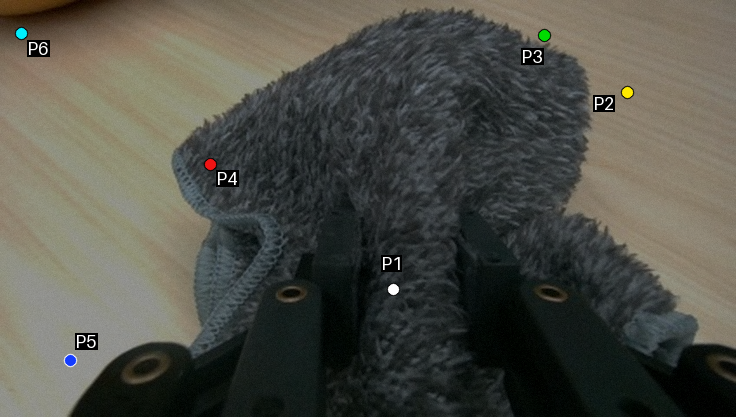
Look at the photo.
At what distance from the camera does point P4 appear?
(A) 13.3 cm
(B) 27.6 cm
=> A
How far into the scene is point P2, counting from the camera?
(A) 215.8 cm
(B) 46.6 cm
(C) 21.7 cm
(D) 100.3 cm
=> C
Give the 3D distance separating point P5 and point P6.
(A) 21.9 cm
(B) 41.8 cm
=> A
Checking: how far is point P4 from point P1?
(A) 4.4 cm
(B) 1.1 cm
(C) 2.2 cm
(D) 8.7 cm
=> D
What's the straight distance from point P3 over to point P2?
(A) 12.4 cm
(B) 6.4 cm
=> B
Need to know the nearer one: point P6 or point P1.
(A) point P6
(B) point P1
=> B
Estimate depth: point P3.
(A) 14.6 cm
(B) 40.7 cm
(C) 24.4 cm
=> C
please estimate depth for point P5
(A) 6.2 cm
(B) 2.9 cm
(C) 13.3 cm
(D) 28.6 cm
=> C
